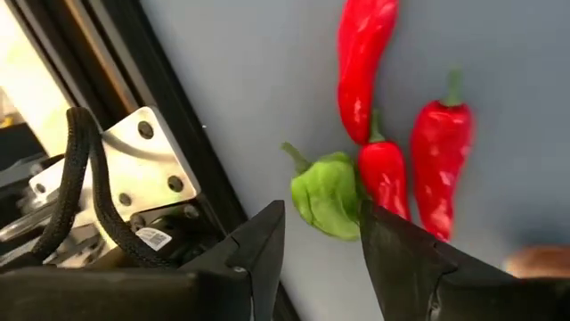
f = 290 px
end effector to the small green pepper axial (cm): 1
